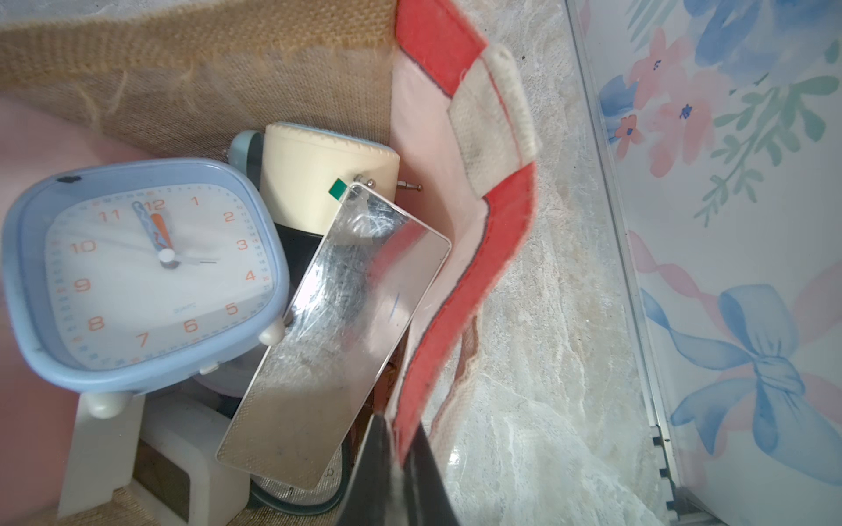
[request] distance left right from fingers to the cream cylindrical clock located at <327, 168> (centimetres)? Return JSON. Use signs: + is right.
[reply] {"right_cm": -4.6}
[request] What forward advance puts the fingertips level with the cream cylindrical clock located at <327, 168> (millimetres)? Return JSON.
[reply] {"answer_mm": 107}
